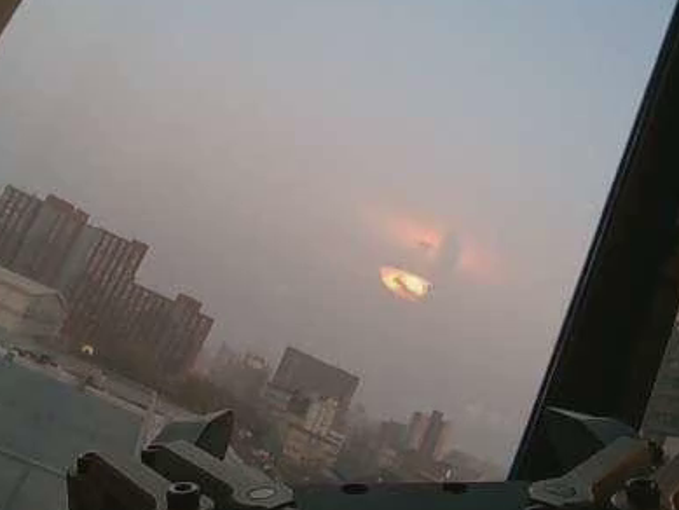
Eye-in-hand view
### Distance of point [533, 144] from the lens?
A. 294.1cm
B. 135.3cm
B

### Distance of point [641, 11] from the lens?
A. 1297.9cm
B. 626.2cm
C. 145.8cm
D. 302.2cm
C

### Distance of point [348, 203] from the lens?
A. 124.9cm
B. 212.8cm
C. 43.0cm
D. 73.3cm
A

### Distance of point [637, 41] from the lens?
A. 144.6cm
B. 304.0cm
A

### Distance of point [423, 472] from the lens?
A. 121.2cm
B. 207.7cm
A

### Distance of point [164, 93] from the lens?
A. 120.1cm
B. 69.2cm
A

